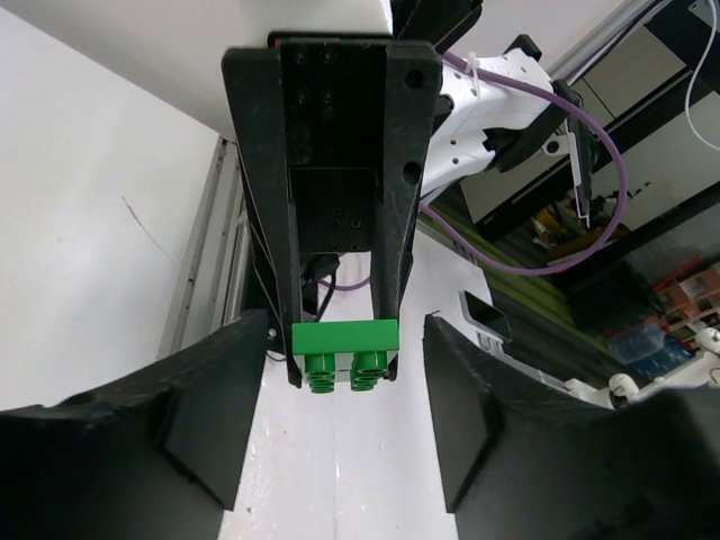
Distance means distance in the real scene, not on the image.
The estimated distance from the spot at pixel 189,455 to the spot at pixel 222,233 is 54 centimetres.
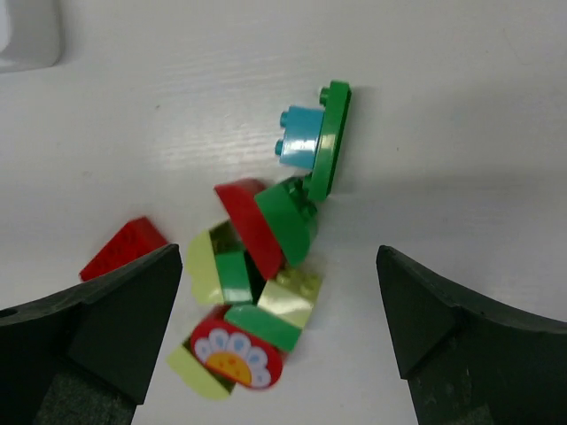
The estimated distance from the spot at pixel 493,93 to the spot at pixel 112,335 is 21 centimetres.
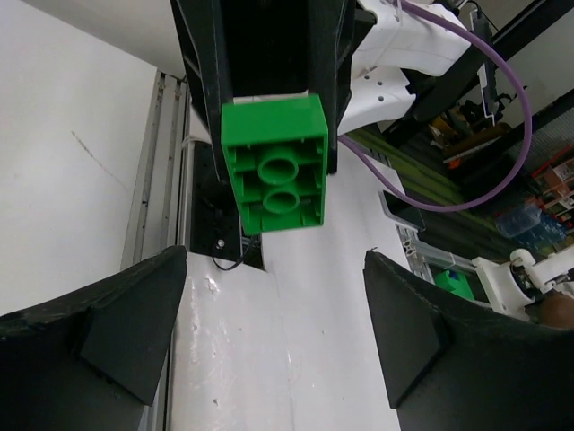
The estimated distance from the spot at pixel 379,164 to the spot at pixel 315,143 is 88 centimetres.
